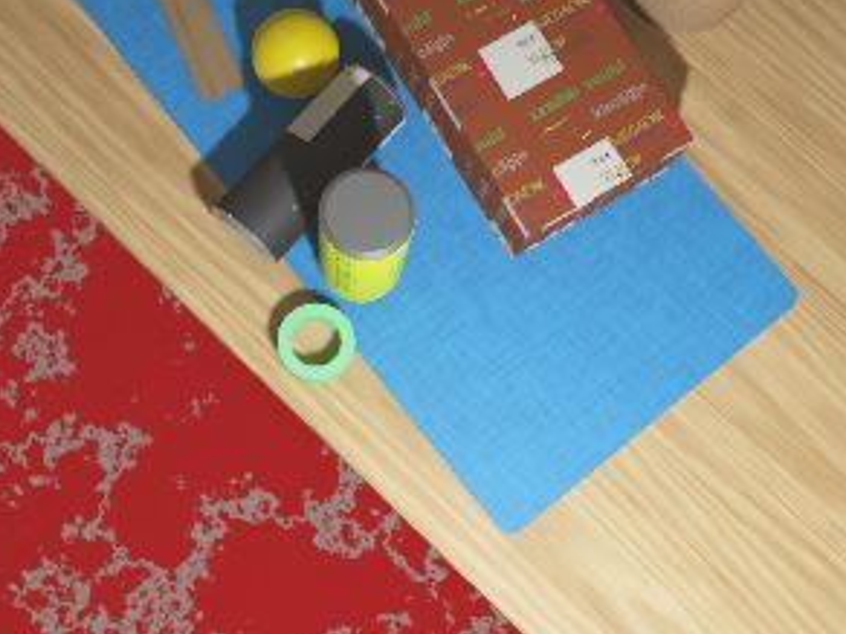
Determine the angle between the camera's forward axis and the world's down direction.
10°
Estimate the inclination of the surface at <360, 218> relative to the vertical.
90°
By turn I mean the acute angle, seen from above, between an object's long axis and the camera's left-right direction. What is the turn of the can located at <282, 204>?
49°
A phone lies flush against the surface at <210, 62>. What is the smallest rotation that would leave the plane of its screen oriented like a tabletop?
0°
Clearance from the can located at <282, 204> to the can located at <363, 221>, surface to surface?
0.4 inches
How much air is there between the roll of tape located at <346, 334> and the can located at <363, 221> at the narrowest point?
0.4 inches
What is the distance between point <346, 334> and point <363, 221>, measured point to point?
4.9 inches
